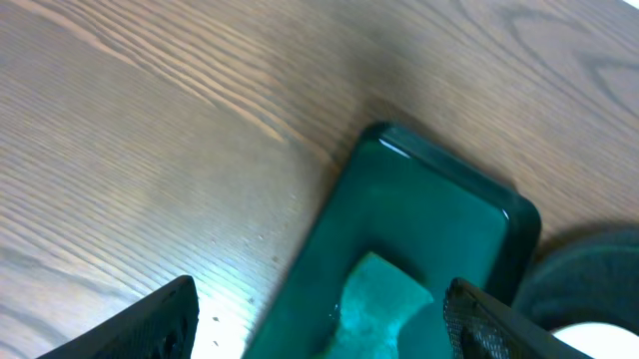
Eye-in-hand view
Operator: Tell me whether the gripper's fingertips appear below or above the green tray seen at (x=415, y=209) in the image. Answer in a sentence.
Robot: The gripper's fingertips appear below the green tray seen at (x=415, y=209) in the image.
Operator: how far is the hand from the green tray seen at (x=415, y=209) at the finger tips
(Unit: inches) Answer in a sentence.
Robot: The separation between the fingertips and the green tray seen at (x=415, y=209) measures 9 inches.
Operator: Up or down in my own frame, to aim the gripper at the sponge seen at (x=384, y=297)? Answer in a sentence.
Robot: In the gripper's own frame, the vertical direction toward the sponge seen at (x=384, y=297) is down.
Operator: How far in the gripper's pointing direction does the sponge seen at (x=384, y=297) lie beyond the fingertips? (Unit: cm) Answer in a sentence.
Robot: The approach-axis offset between the TCP and the sponge seen at (x=384, y=297) is 13 centimeters.
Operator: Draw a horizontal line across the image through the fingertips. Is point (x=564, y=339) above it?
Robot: No.
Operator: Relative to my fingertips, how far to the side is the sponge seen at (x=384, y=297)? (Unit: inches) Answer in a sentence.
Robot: Measured left/right from the fingertips, the sponge seen at (x=384, y=297) sits 2 inches right.
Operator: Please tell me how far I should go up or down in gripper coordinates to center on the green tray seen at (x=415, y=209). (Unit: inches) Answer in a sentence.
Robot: For the arm to point straight at the green tray seen at (x=415, y=209), its up/down shift in the gripper's own frame is 4 inches down.
